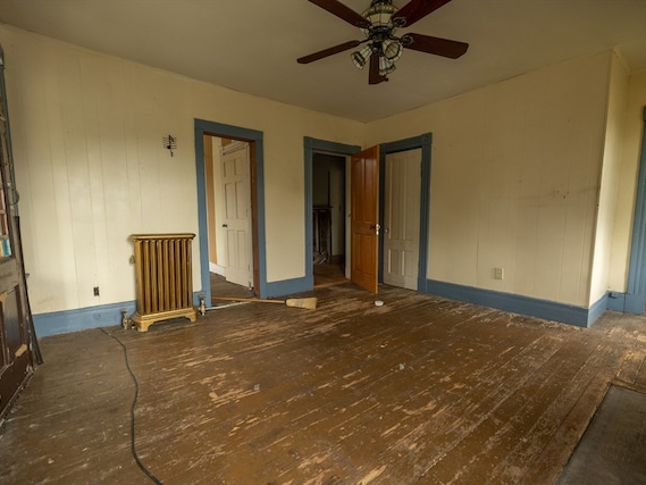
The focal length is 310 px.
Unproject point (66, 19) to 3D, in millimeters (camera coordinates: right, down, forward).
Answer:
(-2032, -1760, 2365)

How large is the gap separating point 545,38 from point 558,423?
2.97 meters

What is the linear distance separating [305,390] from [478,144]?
345 centimetres

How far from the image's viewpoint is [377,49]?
7.45 feet

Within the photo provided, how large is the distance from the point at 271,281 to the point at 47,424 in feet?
9.14

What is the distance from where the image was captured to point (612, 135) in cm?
311

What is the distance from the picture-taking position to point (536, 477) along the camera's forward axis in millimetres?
1354

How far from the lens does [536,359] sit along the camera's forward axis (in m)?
2.45

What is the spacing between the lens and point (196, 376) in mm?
2132

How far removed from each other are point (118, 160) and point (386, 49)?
270 centimetres

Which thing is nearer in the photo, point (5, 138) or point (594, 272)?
point (5, 138)

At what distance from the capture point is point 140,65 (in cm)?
307

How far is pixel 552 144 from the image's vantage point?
3236 millimetres

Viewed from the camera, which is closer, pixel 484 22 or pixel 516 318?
pixel 484 22

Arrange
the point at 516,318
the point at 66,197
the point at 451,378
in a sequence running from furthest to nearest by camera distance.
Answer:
the point at 516,318
the point at 66,197
the point at 451,378

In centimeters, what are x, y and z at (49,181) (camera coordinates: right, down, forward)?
(-247, -55, 270)

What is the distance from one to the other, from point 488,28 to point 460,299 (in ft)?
9.63

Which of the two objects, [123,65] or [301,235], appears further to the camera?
[301,235]

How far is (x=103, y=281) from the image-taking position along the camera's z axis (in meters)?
3.01

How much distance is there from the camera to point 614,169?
3.32m

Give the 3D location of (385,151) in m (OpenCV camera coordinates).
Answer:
(0.98, -1.44, 4.85)

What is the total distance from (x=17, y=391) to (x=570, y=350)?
160 inches

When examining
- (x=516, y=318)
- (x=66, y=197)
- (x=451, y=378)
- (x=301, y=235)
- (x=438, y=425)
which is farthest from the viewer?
(x=301, y=235)
